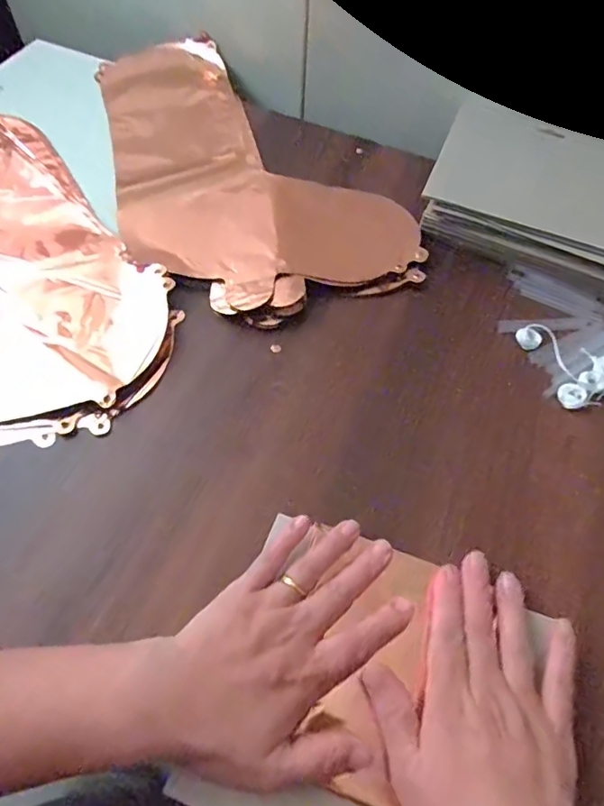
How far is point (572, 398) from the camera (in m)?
0.396
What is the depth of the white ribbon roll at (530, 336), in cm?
42.6
